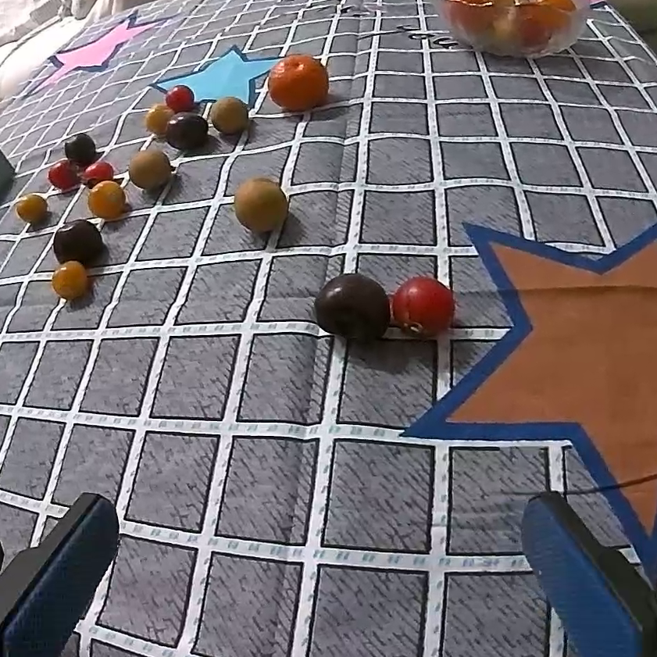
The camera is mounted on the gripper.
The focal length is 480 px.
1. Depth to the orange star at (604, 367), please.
15.8 centimetres
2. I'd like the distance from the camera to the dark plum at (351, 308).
17.3 centimetres
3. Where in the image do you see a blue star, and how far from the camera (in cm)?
(217, 76), 33.9 centimetres
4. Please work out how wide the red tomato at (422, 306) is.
2.4 centimetres
